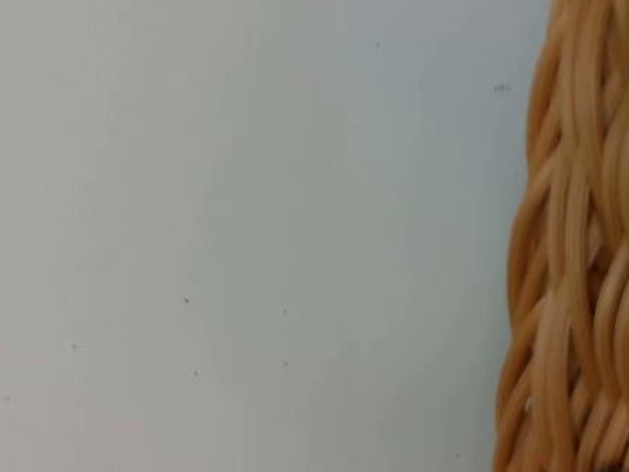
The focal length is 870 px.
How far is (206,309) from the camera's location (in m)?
0.245

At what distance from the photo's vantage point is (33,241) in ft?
0.731

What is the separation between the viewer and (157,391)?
0.241 meters

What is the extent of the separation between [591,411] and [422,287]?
159 millimetres

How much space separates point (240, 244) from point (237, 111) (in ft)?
0.121

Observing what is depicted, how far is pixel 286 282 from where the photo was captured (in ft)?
0.839

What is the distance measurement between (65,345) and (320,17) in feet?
0.376

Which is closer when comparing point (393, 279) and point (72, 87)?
point (72, 87)

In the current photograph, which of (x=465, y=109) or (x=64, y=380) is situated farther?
(x=465, y=109)

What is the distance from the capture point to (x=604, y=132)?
0.119 metres

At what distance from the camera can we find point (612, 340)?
0.112 meters

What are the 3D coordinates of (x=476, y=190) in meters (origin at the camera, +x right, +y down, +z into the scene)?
(0.053, -0.015, 0.284)

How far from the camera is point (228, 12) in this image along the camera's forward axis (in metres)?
0.240

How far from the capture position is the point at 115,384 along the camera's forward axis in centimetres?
23.6

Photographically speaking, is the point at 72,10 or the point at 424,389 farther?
the point at 424,389

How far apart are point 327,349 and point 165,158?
76 millimetres

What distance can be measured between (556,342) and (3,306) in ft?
0.488

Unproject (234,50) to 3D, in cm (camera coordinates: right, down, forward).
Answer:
(-2.2, -5.0, 24.2)

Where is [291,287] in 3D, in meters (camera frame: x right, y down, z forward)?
(-0.007, 0.015, 0.256)

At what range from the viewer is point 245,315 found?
9.87 inches

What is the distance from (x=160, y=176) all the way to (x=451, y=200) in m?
0.096
